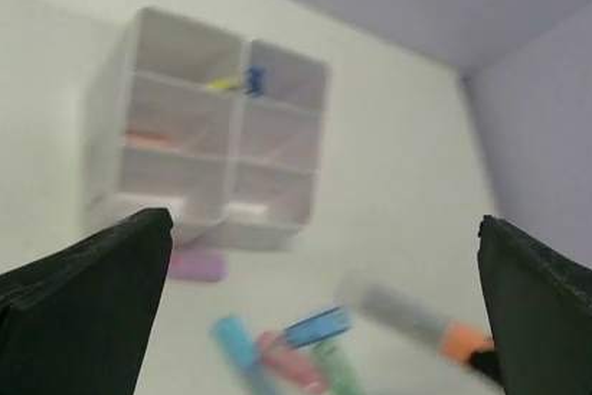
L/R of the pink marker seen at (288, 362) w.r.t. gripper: left
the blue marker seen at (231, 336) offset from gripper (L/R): left 93 mm
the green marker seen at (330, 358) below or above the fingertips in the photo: below
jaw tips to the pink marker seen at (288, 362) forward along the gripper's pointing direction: 105 mm
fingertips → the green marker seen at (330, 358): 439 mm
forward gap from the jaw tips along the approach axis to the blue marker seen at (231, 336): 111 mm
